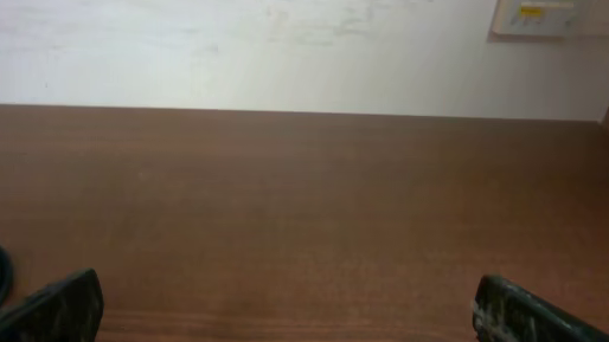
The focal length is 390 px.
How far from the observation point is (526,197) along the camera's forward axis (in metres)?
0.456

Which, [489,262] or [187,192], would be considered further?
[187,192]

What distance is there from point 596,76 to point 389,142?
0.375m

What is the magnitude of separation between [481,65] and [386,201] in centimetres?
32.7

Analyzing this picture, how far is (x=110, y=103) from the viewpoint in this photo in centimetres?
60.0

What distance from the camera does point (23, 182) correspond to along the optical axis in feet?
1.362

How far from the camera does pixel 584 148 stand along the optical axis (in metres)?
0.580

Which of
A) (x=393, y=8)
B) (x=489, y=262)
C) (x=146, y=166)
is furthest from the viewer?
(x=393, y=8)

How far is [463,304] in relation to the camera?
0.315 m

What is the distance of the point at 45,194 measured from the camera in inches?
15.72

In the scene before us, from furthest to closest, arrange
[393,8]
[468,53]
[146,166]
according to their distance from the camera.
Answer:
[468,53] > [393,8] > [146,166]

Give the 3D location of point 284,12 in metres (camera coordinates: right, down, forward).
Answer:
(-0.028, -0.230, 0.546)

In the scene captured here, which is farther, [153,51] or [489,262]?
[153,51]

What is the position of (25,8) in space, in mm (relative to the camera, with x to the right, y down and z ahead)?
(-396, -230, 518)

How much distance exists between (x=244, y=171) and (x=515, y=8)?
0.455 m

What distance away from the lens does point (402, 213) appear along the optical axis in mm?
412

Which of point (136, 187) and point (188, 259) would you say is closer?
point (188, 259)

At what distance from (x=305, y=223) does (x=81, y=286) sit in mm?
310

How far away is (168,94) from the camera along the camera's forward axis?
23.59 inches

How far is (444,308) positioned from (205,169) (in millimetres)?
296

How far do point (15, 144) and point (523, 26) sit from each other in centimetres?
72.8

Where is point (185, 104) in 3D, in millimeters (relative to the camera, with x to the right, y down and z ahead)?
(-192, -107, 610)

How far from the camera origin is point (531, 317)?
3.06 inches
